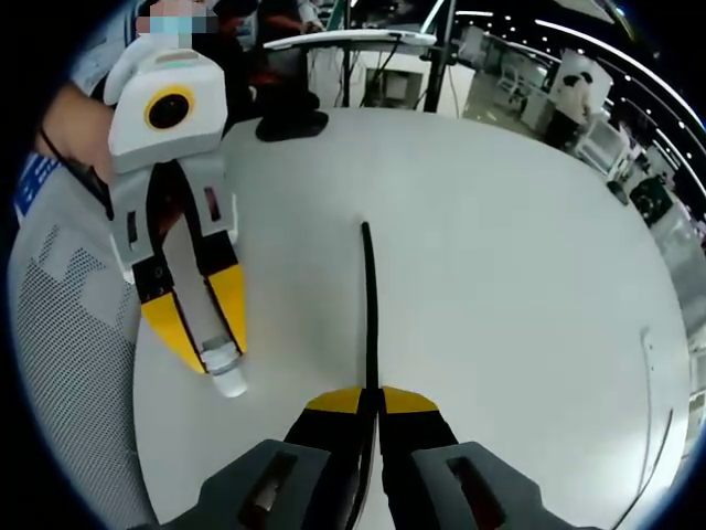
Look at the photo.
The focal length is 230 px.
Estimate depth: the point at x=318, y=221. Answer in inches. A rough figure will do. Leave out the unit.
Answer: 7
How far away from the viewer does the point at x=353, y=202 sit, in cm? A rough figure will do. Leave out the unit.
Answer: 19
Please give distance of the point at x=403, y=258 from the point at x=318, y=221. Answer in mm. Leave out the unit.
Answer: 74
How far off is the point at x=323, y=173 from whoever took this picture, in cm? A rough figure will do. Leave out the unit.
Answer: 22
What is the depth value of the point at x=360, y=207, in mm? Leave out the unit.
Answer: 192
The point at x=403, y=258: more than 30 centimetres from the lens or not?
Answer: nope
